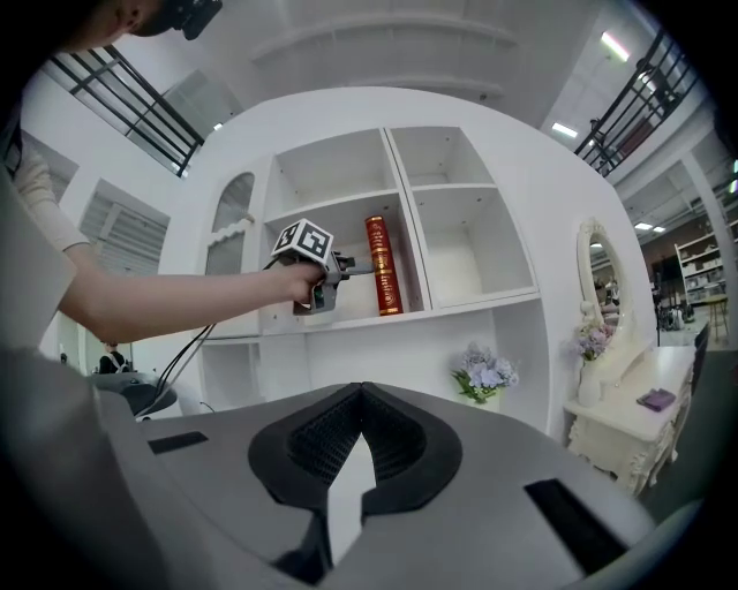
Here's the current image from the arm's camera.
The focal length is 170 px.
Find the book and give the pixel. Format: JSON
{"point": [381, 264]}
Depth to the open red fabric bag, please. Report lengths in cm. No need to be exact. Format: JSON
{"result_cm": null}
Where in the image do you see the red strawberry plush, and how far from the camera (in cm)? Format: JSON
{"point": null, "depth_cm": null}
